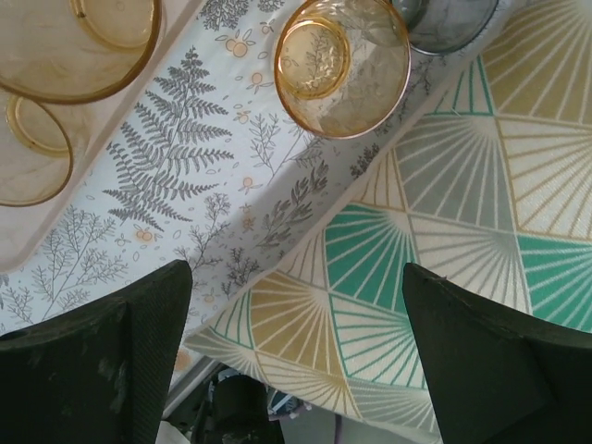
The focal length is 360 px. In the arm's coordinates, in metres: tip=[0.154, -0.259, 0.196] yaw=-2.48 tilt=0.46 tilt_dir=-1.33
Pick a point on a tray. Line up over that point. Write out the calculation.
Tray: at (25, 227)
Spot straight below the gripper: (254, 152)
Gap right in the image: about -0.199 m
Gap up in the image: about -0.052 m
Image right, in the arm's axes = (cos(yaw), sin(yaw)) = (cos(-2.48), sin(-2.48)) = (-0.789, -0.614)
Image up, in the arm's axes = (-sin(yaw), cos(yaw)) = (0.614, -0.789)
Move = gap right * image right + gap up * image up = -0.199 * (-0.789, -0.614) + (-0.052) * (0.614, -0.789) = (0.125, 0.163) m
Target = tip + move = (0.154, -0.259) + (0.125, 0.163) = (0.279, -0.096) m
Length of the move = sqrt(0.125^2 + 0.163^2) = 0.205 m
Lined up before moving (within 0.02 m)? 0.205 >= 0.02, so no
